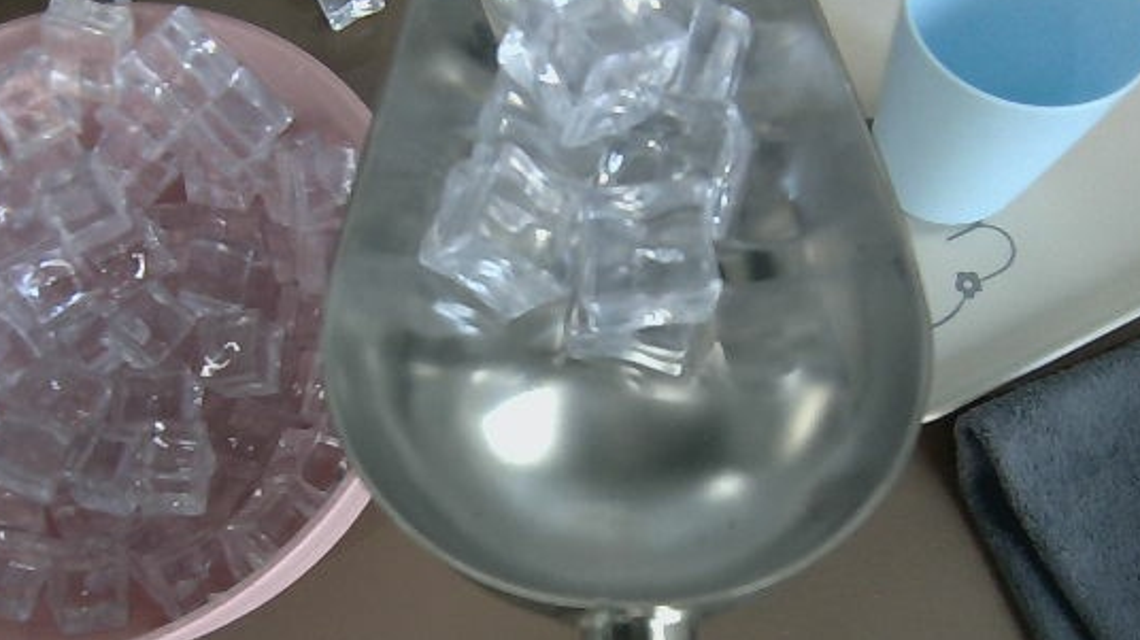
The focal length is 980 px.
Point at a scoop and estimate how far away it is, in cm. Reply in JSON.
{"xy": [628, 502], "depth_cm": 16.6}
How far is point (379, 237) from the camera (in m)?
0.17
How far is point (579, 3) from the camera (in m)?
0.18
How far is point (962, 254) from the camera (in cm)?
35.9
